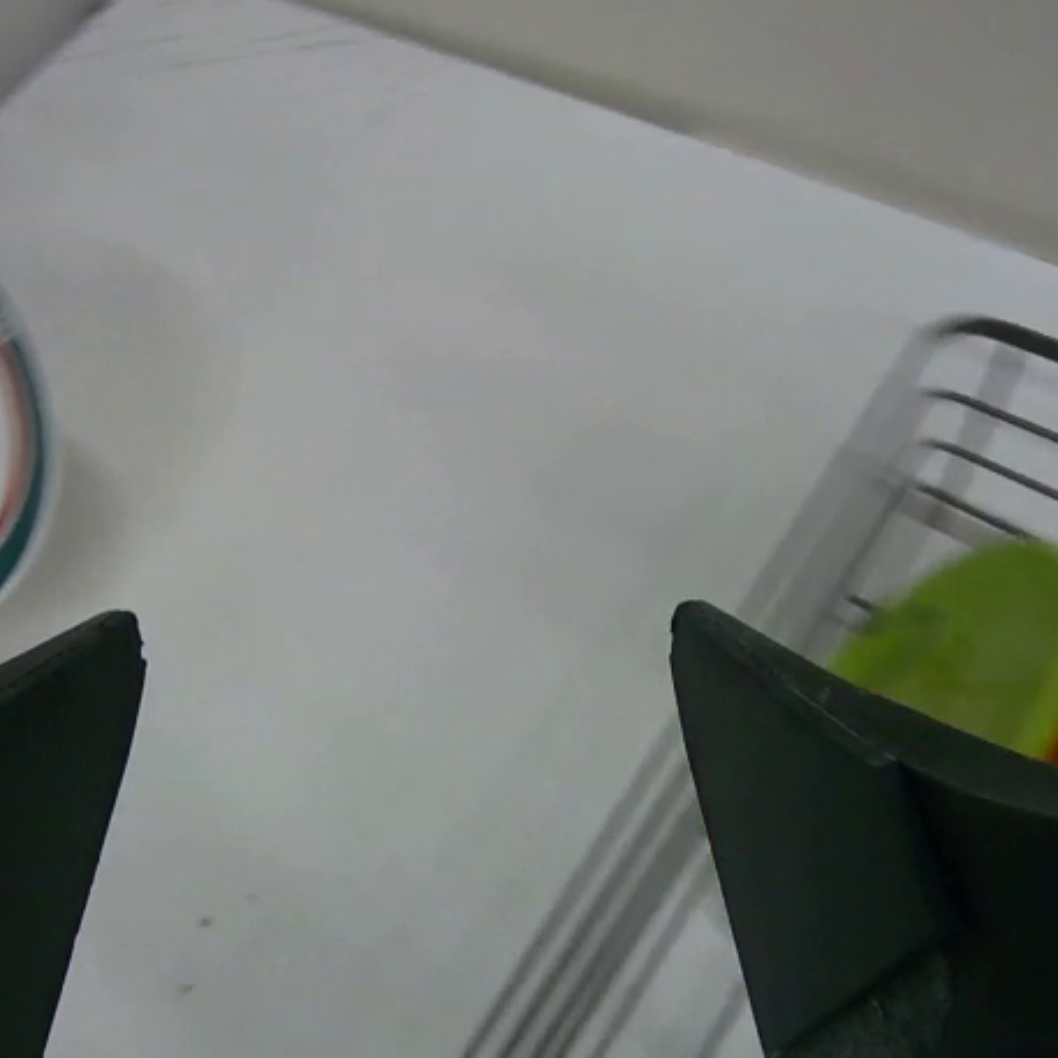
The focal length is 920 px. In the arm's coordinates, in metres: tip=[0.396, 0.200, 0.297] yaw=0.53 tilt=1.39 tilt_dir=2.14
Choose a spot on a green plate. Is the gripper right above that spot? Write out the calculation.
Green plate: at (985, 647)
Going straight down, the gripper lands at: (550, 864)
Gap right in the picture ≈ 0.147 m
Gap up in the picture ≈ 0.043 m
Picture right, in the arm's axes = (cos(yaw), sin(yaw)) = (cos(0.53), sin(0.53)) = (0.863, 0.506)
Picture up, in the arm's axes = (-sin(yaw), cos(yaw)) = (-0.506, 0.863)
Move = gap right · picture right + gap up · picture up = 0.147 · (0.863, 0.506) + 0.043 · (-0.506, 0.863) = (0.105, 0.111) m
Goal = tip + move = (0.396, 0.200) + (0.105, 0.111) = (0.501, 0.311) m
Distance to move = √(0.105² + 0.111²) = 0.153 m
Lined up (within 0.02 m)? 0.153 ≥ 0.02, so no
